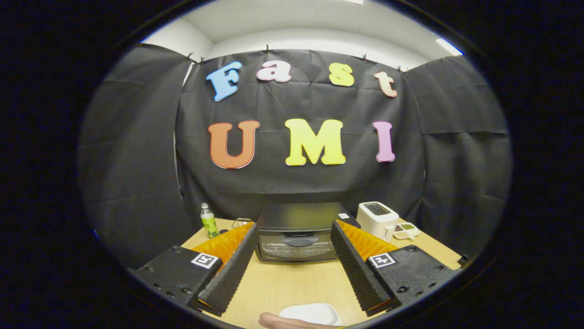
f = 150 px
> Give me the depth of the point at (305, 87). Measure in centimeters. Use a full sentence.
The distance from the camera to the point at (305, 87) is 82.9 centimetres.
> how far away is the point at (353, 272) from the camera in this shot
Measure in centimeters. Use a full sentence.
The camera sees the point at (353, 272) at a depth of 7.2 centimetres.
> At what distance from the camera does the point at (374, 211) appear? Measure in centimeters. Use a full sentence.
The point at (374, 211) appears at a camera distance of 53.3 centimetres.
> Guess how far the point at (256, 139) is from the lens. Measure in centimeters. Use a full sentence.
Seen from the camera, the point at (256, 139) lies at a depth of 79.8 centimetres.
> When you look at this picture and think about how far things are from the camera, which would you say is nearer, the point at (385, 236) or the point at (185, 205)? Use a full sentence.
When the point at (385, 236) and the point at (185, 205) are compared by distance to the camera, the closer is the point at (385, 236).
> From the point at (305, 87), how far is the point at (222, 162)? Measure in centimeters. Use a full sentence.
The 3D distance between the point at (305, 87) and the point at (222, 162) comes to 73.8 centimetres.
